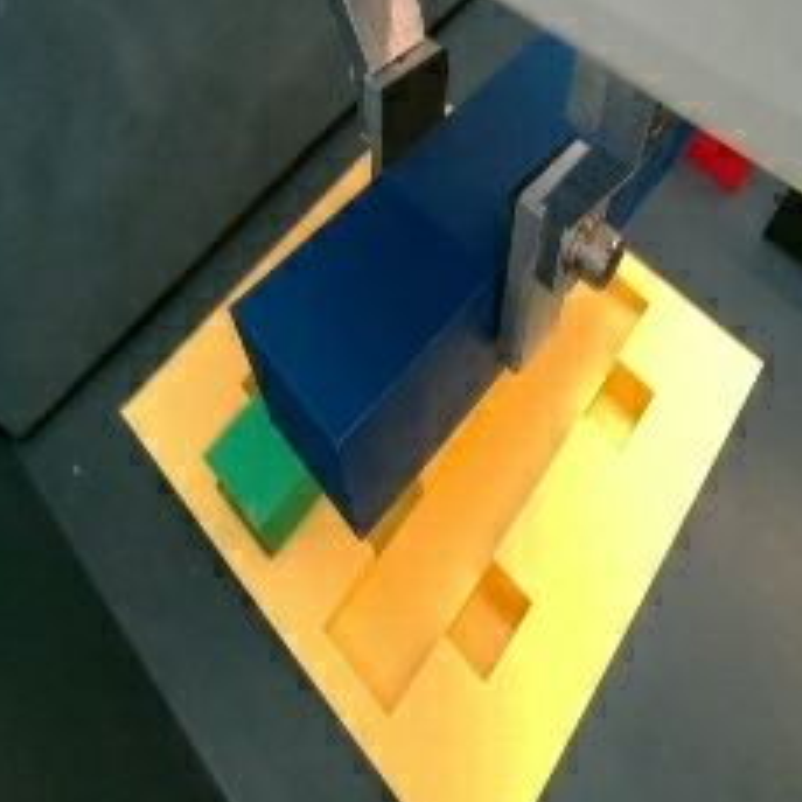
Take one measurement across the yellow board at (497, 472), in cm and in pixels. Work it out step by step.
Physical size ≈ 24.0 cm
Opposite edges: (280, 632), (706, 319)
Size in the image = √((706 - 280)² + (632 - 319)²) = 529 px
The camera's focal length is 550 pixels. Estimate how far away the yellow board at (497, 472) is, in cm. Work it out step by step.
Depth = focal length × physical size / size in the image = 550 × 24.0 / 529 = 25.0 cm
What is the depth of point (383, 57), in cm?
12.6
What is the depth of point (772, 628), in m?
0.28
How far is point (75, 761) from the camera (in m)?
0.21
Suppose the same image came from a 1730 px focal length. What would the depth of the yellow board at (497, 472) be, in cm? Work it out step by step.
Depth = focal length × physical size / size in the image = 1730 × 24.0 / 529 = 78.5 cm
